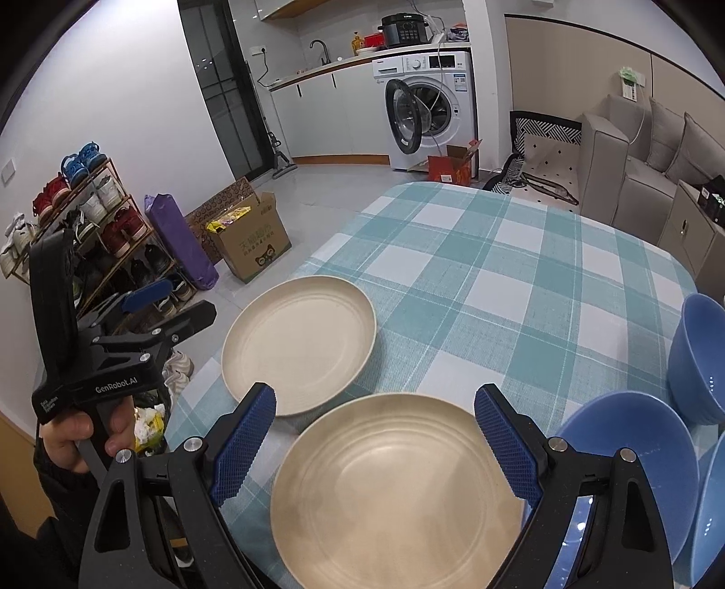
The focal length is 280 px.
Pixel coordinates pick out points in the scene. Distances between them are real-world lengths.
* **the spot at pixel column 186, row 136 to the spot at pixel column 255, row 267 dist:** 94.8 centimetres.
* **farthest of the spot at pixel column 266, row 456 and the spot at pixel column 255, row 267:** The spot at pixel column 255, row 267.
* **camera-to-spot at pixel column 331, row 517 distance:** 19.1 centimetres.
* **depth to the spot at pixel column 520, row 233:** 40.3 centimetres.
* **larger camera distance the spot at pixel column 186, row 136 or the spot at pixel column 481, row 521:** The spot at pixel column 186, row 136.
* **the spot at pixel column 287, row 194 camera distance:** 189.6 centimetres.
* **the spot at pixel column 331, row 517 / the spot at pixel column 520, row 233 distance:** 46.7 centimetres.
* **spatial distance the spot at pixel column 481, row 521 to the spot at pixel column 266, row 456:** 21.1 centimetres.
